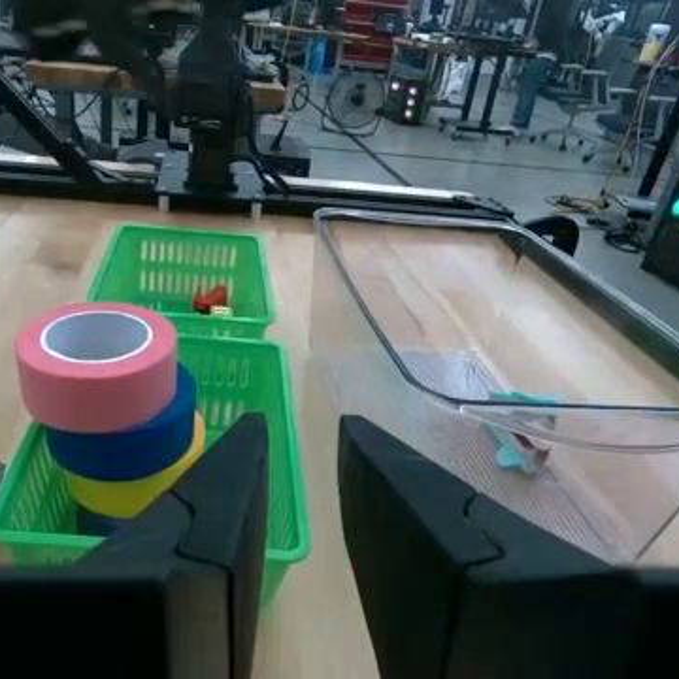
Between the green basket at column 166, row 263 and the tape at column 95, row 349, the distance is 25.7 cm.
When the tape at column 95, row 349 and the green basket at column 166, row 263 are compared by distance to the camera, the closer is the tape.
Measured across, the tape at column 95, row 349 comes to 5.6 cm.
